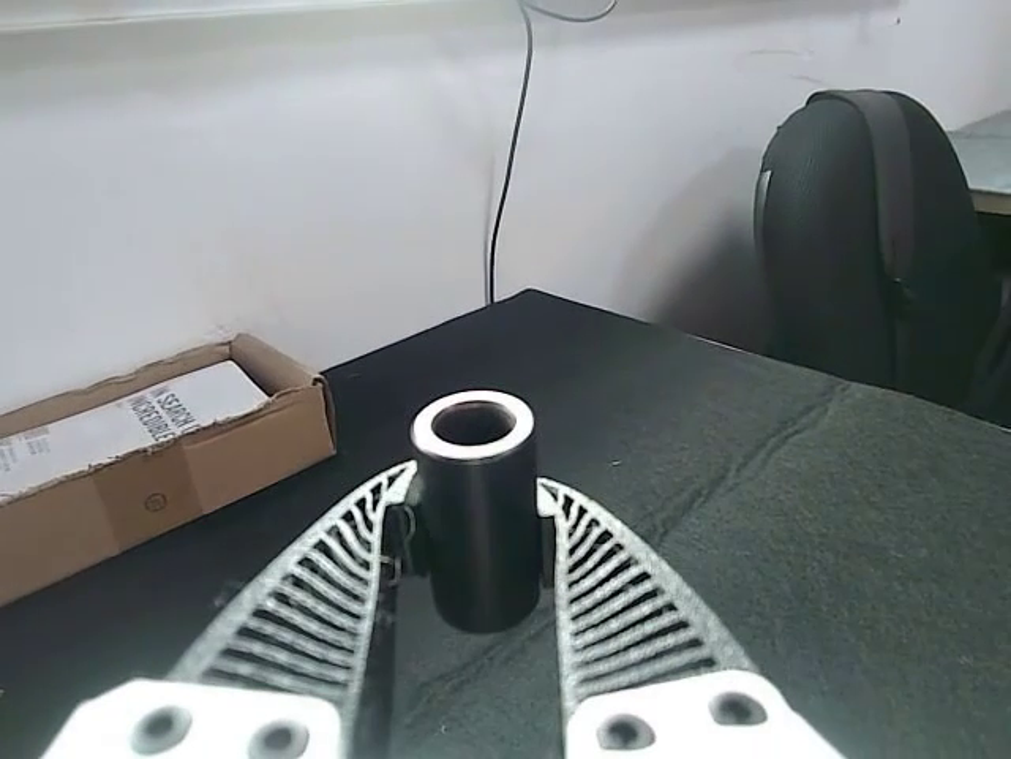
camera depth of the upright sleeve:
12 cm
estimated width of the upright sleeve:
2 cm
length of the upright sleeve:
4 cm
